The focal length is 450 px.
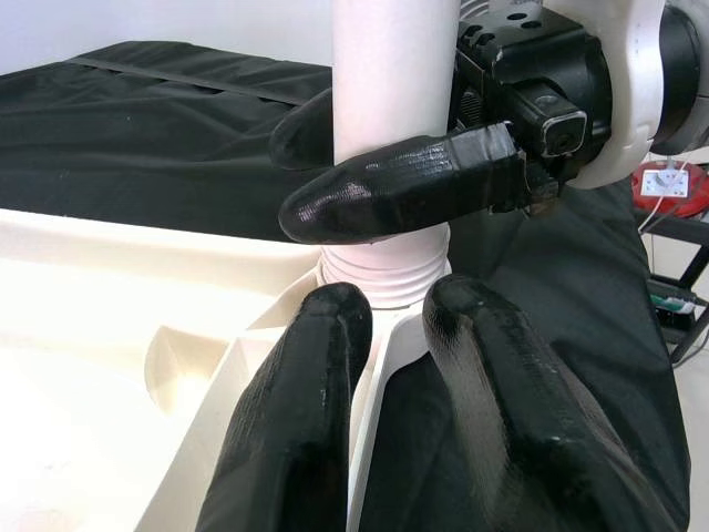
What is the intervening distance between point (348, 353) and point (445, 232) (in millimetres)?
103

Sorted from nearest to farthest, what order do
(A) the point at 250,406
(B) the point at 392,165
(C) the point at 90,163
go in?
(A) the point at 250,406 → (B) the point at 392,165 → (C) the point at 90,163

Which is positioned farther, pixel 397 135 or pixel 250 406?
pixel 397 135

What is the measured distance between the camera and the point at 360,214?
0.12 metres

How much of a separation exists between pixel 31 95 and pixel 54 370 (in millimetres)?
374

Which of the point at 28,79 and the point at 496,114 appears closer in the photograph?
the point at 496,114

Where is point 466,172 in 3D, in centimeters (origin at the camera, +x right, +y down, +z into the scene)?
(2.8, -2.4, 11.5)

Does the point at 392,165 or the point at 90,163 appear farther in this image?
the point at 90,163

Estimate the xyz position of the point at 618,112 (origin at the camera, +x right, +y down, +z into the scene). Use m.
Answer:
(0.075, -0.044, 0.127)

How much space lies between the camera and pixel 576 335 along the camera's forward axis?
0.712ft

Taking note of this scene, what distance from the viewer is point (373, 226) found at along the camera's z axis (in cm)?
12.1

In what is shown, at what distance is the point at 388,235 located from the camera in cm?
12.5

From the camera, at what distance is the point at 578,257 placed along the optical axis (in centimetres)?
25.9

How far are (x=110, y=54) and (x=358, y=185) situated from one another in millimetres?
537

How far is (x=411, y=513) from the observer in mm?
153

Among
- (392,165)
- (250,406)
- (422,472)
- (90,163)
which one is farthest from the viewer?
(90,163)

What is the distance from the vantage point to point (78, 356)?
19.4cm

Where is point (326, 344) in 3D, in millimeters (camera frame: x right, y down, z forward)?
(-5, 13, 73)

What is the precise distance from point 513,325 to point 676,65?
0.11 m

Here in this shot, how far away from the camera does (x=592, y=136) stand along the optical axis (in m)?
0.13

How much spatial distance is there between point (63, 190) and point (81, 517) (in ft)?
0.81

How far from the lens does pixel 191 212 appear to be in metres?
0.29

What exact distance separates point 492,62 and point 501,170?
33 mm
